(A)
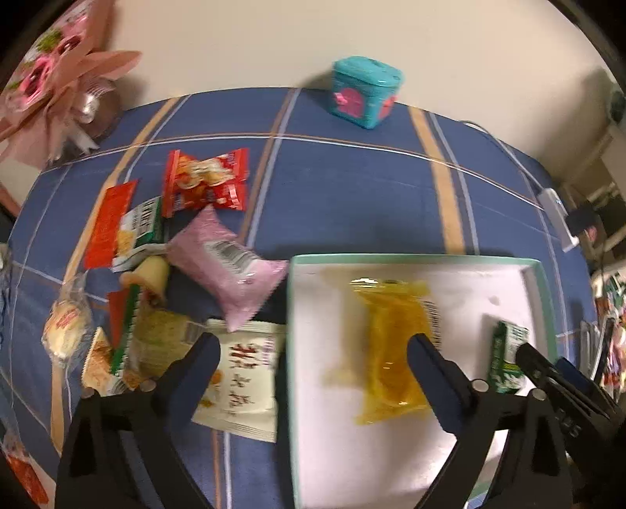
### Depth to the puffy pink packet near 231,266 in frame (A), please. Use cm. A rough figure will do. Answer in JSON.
{"estimate_cm": 16}

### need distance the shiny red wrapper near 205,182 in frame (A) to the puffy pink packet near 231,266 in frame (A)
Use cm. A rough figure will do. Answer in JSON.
{"estimate_cm": 10}

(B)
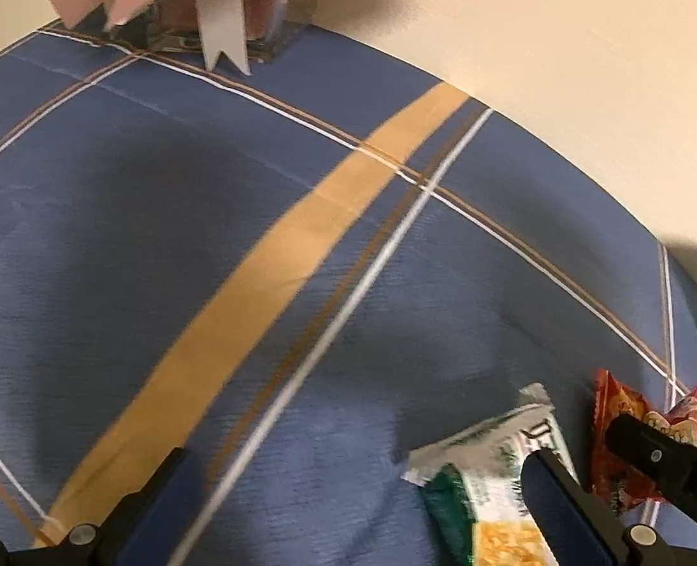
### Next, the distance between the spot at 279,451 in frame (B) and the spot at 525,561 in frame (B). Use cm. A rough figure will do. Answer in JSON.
{"estimate_cm": 9}

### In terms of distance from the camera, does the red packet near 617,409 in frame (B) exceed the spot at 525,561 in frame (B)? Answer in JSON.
{"estimate": true}

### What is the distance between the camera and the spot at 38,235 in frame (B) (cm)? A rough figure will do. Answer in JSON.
{"estimate_cm": 14}

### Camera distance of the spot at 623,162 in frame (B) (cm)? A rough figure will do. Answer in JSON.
{"estimate_cm": 26}

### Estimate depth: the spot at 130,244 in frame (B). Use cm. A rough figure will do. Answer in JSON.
{"estimate_cm": 15}

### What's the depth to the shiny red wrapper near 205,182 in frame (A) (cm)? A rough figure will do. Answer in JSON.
{"estimate_cm": 20}

